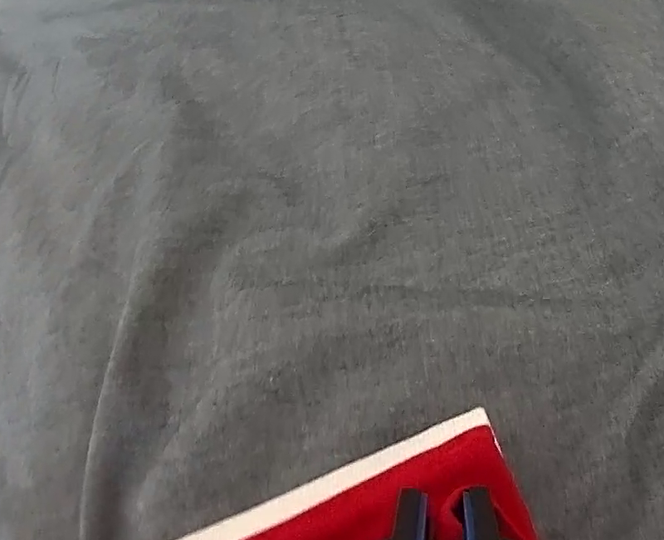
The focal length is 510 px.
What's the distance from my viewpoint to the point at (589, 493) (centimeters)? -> 12.5 cm
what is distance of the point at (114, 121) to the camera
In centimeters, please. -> 29.1 cm
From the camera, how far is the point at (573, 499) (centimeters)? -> 12.6 cm
